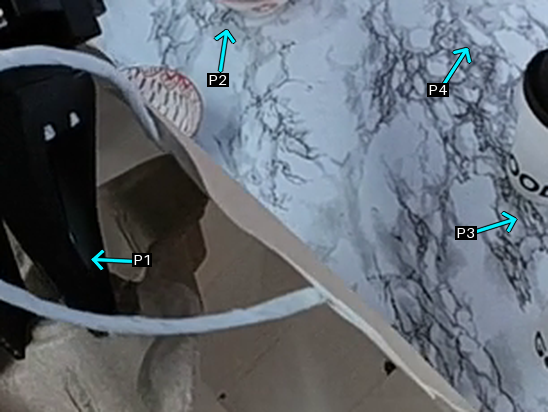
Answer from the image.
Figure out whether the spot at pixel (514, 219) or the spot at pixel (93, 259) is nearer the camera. the spot at pixel (93, 259)
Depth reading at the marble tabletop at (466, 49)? 0.597 metres
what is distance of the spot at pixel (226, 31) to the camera 0.624 metres
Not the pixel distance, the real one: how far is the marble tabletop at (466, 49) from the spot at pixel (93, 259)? 0.521 metres
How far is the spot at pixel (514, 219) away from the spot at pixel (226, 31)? 0.343 metres
